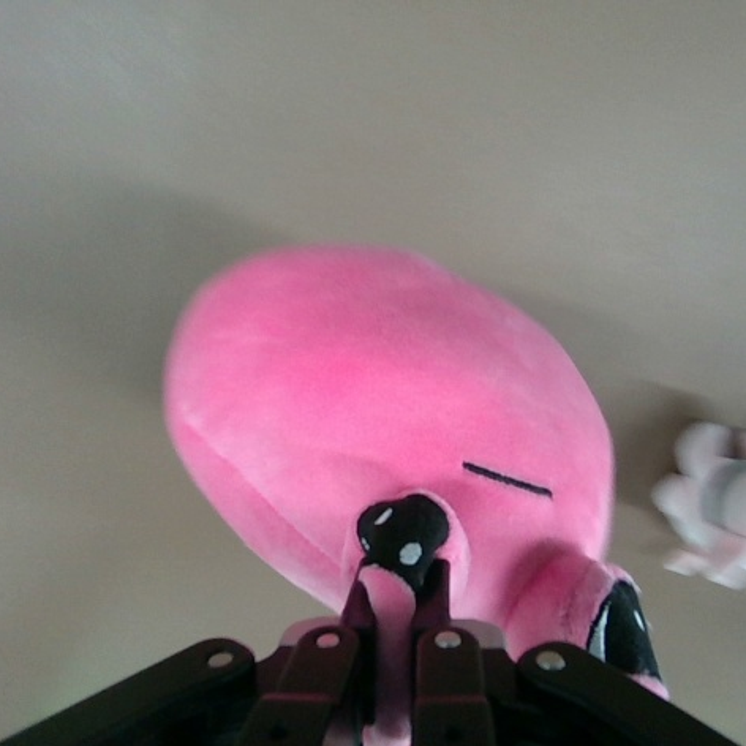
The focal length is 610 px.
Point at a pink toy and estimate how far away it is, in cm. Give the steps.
Position in the image: (370, 414)
Opposite edges: (233, 526), (609, 441)
Size in pixels = sqrt((609 - 233)**2 + (526 - 441)**2) = 385 px
True size ~ 12.2 cm
Depth = focal length * true size / size in pixels = 610 * 12.2 / 385 = 19.3 cm
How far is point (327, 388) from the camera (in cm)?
18.6
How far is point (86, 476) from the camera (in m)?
0.495
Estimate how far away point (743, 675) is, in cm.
68.2
